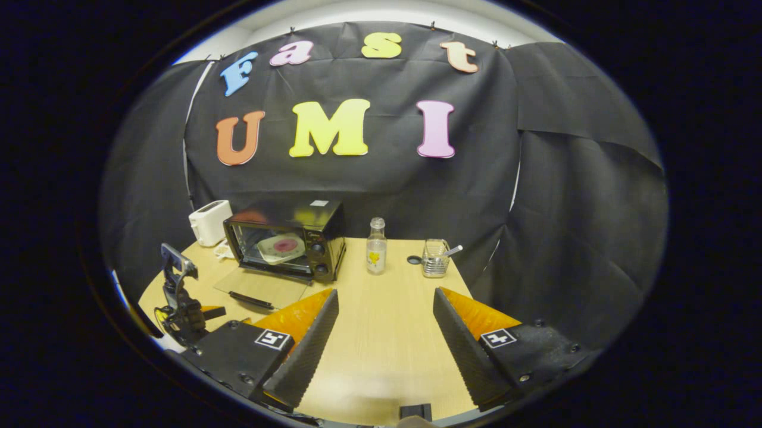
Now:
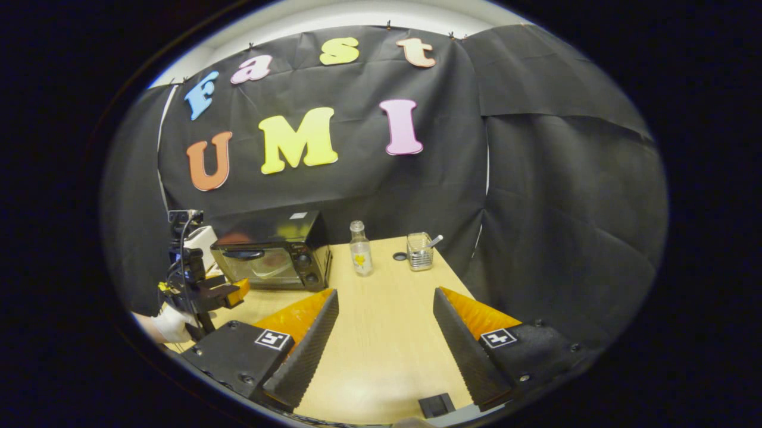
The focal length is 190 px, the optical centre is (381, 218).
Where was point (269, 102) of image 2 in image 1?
[306, 87]
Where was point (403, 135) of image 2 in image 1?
[436, 138]
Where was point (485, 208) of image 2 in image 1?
[506, 224]
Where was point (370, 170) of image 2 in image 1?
[398, 168]
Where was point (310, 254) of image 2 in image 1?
[325, 244]
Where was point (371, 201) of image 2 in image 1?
[394, 199]
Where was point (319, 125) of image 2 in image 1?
[354, 116]
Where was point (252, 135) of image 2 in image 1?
[285, 117]
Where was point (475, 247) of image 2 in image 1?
[488, 261]
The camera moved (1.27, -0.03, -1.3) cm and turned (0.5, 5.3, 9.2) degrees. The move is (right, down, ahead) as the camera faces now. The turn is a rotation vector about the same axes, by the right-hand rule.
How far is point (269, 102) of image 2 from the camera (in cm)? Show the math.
Same point in image 1: (306, 87)
Lens distortion: too large to triangulate
Depth by eye ≈ 60.0 cm
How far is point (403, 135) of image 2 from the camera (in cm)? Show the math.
Same point in image 1: (436, 138)
Lens distortion: too large to triangulate
Depth by eye ≈ 76.3 cm
